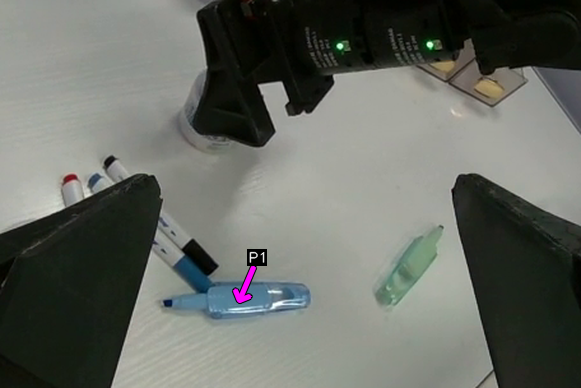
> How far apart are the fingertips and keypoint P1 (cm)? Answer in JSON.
{"estimate_cm": 26.5}
